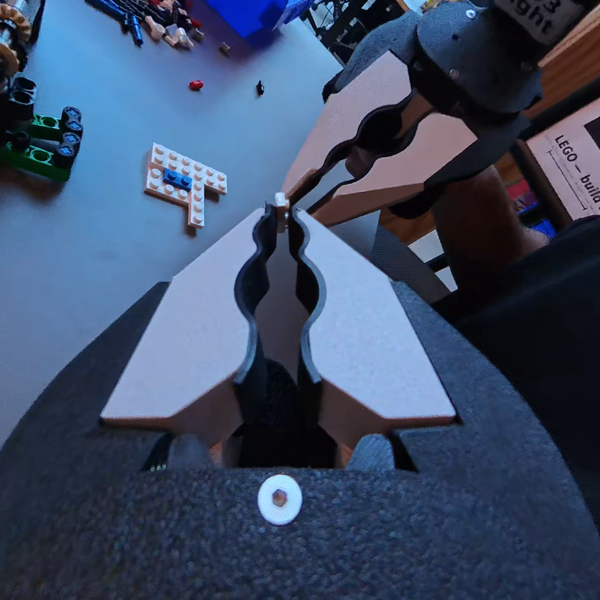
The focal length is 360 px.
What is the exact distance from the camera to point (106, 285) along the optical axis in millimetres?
149

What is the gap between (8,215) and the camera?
5.22 inches

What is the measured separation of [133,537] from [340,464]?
0.143 metres

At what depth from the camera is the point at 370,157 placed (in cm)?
22.6

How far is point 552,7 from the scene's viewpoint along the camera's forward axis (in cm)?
15.2

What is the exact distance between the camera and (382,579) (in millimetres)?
48

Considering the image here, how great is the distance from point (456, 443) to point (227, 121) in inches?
10.35

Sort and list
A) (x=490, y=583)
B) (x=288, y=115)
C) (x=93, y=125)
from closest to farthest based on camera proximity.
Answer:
(x=490, y=583) < (x=93, y=125) < (x=288, y=115)

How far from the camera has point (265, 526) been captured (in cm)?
5.2

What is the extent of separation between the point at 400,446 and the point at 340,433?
0.57 inches

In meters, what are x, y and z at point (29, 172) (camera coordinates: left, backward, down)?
(0.117, -0.144, -0.056)

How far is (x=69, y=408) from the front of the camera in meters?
0.067

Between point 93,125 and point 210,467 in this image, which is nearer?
point 210,467

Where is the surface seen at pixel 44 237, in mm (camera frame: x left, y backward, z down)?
(104, -139, -26)

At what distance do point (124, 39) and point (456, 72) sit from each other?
213 mm

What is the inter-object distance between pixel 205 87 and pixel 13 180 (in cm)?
17.3

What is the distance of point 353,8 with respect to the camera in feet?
7.367

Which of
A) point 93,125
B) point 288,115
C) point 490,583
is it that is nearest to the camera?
point 490,583

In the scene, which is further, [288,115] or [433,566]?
[288,115]

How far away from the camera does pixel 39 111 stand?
15.6cm

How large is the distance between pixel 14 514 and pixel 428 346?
77mm

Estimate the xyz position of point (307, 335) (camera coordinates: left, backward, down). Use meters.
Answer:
(-0.002, -0.082, 0.007)
